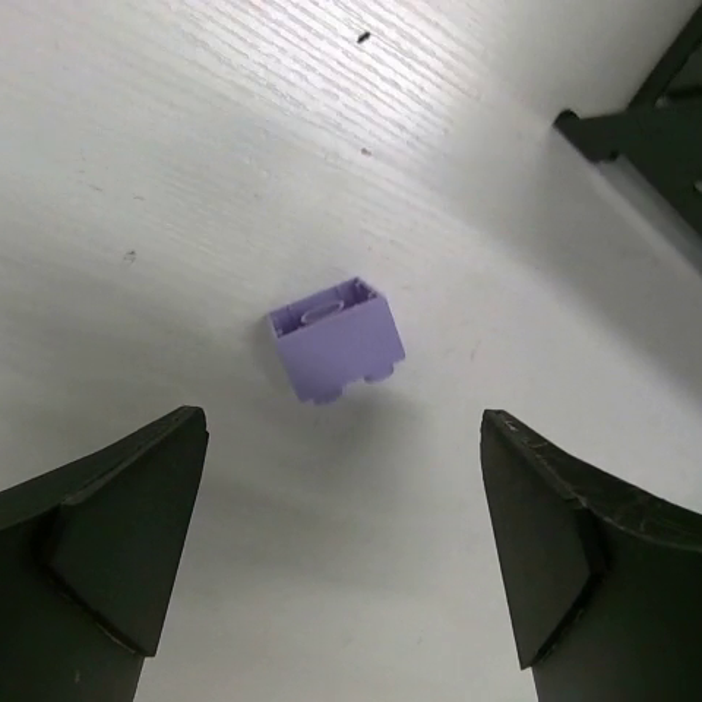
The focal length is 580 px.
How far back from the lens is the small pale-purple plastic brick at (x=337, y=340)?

0.152 meters

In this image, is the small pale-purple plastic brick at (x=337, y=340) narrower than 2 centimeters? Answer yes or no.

no

